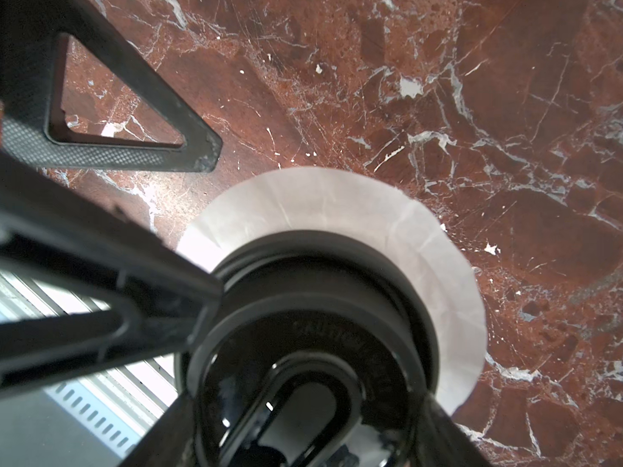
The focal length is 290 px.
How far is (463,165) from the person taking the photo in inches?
10.14

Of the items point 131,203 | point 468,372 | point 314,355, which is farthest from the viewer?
point 131,203

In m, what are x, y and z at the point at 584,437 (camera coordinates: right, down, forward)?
(0.295, 0.205, 0.324)

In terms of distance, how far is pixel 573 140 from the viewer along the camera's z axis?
0.25m

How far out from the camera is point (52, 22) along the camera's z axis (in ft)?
0.28

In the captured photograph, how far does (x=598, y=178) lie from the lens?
26.1 centimetres

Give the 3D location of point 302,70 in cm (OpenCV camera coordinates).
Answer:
(-0.8, -12.8, 23.8)

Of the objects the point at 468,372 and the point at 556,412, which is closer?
the point at 468,372

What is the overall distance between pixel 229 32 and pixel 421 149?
0.610ft

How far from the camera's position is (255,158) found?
25.4cm

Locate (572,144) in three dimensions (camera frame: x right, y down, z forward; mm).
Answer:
(225, -72, 254)

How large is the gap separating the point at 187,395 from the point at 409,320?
0.228 feet

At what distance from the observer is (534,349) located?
300 mm

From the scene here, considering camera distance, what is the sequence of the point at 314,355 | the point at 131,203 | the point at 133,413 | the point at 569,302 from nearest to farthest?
1. the point at 314,355
2. the point at 131,203
3. the point at 569,302
4. the point at 133,413

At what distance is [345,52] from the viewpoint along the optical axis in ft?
0.77

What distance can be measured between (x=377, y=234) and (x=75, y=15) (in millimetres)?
116

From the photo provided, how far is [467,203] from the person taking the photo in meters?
0.27

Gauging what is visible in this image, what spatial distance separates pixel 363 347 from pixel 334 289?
1.6cm

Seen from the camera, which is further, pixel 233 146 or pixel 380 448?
pixel 233 146

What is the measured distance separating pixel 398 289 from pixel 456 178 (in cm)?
21.1

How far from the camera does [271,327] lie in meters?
0.08

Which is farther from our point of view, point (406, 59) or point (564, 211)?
point (564, 211)

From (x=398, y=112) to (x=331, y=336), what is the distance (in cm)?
22.0
